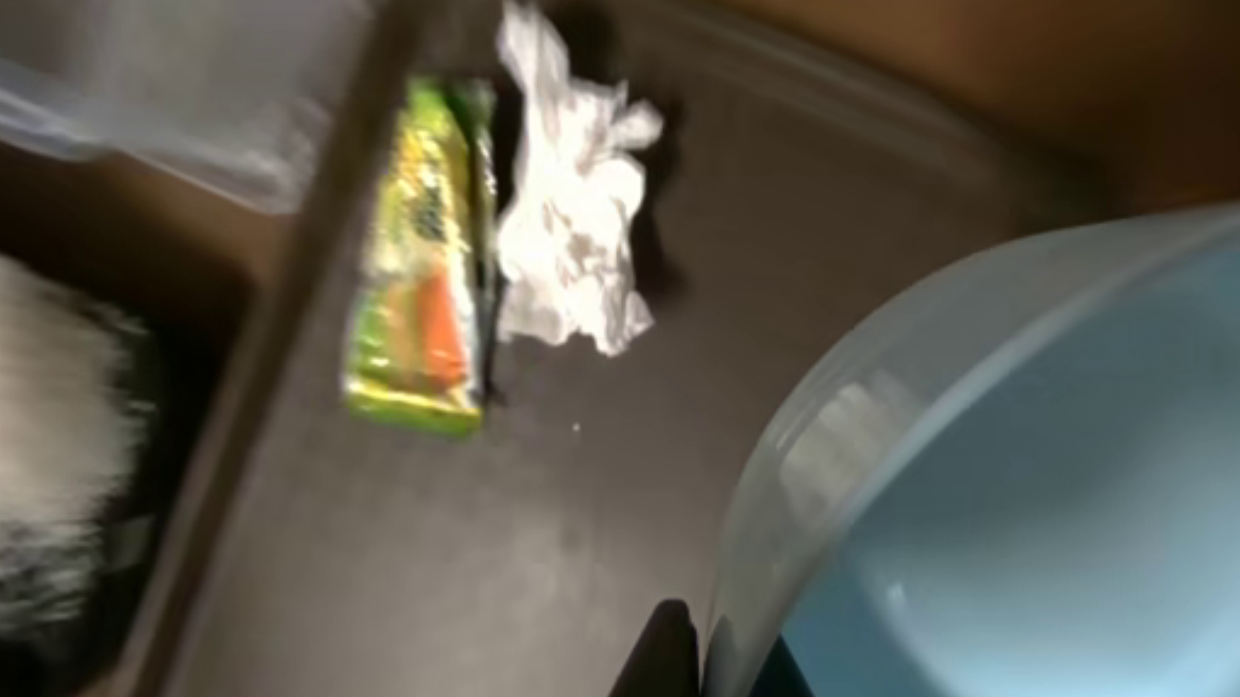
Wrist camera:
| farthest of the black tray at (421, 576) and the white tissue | The black tray. |
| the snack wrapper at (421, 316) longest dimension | 13 cm. |
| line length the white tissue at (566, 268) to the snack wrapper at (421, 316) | 7 cm. |
